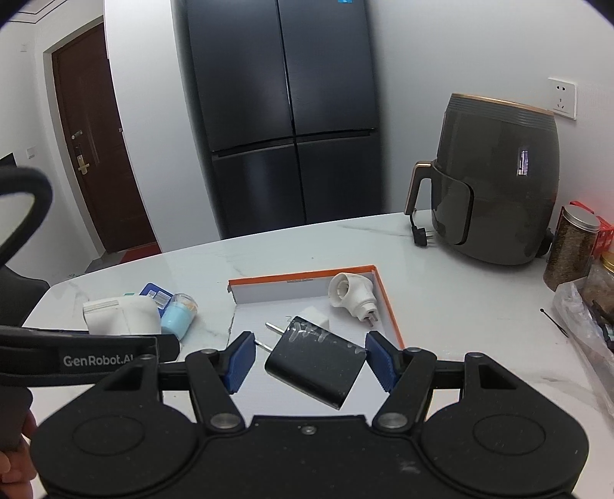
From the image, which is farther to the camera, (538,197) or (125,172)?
(125,172)

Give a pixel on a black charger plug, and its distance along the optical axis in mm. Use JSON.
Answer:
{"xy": [316, 363], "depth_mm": 125}

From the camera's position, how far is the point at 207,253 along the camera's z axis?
0.62 meters

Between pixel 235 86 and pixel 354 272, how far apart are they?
1.11 metres

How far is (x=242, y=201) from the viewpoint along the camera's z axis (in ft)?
4.47

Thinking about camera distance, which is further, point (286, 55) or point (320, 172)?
point (320, 172)

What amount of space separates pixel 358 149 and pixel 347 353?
1347 mm

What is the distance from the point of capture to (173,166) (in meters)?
1.18

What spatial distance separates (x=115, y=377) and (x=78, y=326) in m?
0.58

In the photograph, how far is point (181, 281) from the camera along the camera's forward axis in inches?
21.32

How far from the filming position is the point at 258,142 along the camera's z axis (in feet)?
4.05

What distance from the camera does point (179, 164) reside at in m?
1.18

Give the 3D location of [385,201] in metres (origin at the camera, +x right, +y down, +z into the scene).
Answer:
(0.417, -0.378, 1.504)

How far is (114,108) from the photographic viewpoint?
1.58 m

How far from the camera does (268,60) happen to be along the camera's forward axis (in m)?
1.01

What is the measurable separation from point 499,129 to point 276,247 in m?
0.48

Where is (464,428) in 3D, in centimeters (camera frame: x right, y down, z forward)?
(3.4, 3.4, 4.9)

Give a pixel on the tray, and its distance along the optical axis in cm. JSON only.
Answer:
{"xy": [385, 304], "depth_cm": 36.8}

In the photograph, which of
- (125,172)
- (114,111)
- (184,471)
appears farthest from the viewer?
(125,172)
